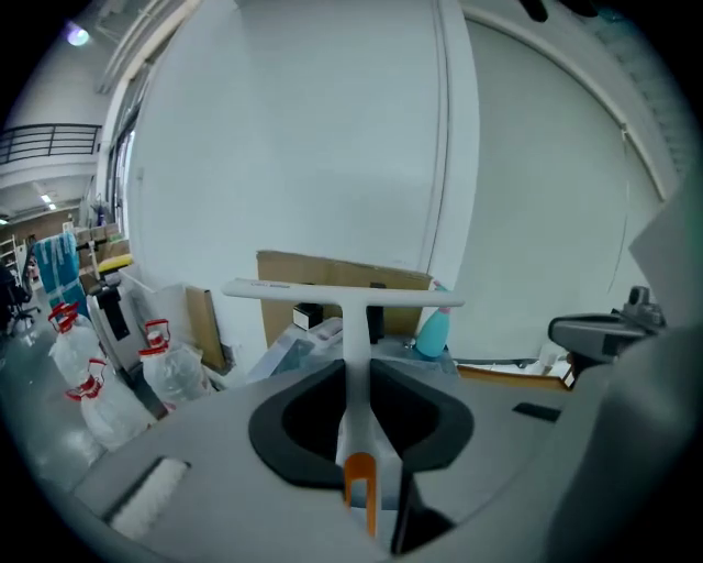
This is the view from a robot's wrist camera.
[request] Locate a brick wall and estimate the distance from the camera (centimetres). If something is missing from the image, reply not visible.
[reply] not visible
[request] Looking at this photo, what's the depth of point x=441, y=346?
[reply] 41.9 centimetres
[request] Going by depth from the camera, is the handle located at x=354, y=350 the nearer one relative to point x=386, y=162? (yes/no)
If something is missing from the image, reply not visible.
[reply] Yes
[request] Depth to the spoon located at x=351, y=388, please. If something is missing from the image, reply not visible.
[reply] not visible
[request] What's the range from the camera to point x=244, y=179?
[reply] 48.6 centimetres
